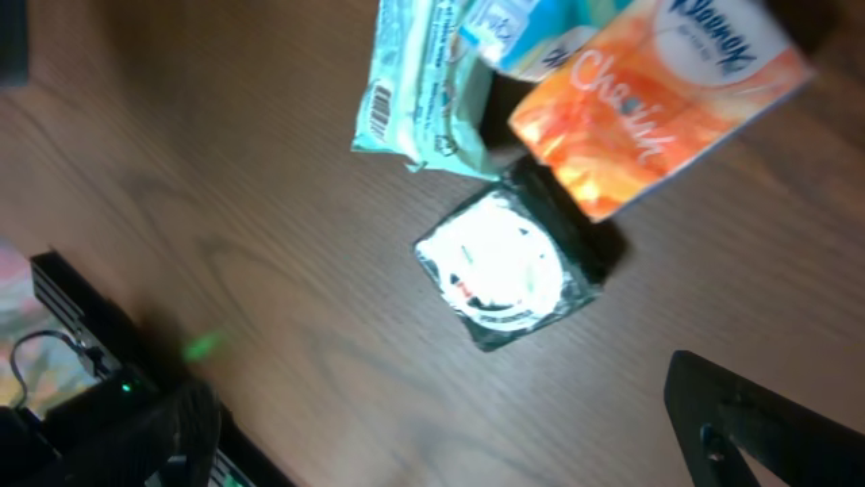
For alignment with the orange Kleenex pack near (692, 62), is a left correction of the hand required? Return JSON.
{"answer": false}

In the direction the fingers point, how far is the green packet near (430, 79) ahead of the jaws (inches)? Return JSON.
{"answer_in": 3.9}

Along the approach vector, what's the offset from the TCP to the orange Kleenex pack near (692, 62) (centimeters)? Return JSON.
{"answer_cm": 6.7}

